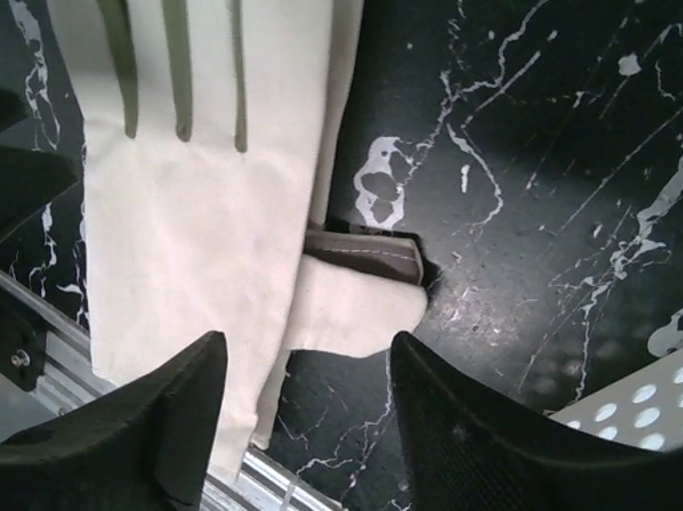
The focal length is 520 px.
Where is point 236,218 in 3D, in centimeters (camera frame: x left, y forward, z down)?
(4.8, 23.4, -1.6)

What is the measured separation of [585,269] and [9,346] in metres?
0.38

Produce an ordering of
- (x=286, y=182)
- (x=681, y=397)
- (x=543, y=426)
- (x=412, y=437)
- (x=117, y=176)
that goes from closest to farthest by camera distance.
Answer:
(x=543, y=426)
(x=412, y=437)
(x=681, y=397)
(x=286, y=182)
(x=117, y=176)

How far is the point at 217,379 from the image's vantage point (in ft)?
0.45

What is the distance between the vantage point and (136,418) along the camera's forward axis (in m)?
0.08

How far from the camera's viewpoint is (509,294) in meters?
0.22

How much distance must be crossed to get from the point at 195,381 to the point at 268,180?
122 mm

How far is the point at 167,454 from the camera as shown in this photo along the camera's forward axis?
89 mm

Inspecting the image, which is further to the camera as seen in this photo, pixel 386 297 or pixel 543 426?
pixel 386 297

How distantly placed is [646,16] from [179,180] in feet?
0.64

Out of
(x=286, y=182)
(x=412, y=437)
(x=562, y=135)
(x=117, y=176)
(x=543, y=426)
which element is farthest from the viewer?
(x=117, y=176)

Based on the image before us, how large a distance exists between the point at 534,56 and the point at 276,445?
0.780 feet

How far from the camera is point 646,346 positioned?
7.93 inches

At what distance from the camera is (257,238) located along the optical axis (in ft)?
0.75

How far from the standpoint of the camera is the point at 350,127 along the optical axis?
22.3 centimetres

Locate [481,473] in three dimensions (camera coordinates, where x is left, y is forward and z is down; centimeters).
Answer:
(-2.0, 7.4, 3.1)

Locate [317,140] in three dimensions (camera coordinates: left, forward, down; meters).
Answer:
(0.009, 0.200, -0.044)

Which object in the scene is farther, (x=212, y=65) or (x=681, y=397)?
(x=212, y=65)

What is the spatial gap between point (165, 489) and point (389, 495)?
0.22 metres

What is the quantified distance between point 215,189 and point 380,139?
3.05 inches

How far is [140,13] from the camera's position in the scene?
0.713 ft

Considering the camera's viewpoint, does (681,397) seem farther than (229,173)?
No

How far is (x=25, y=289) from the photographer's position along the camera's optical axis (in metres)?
0.35
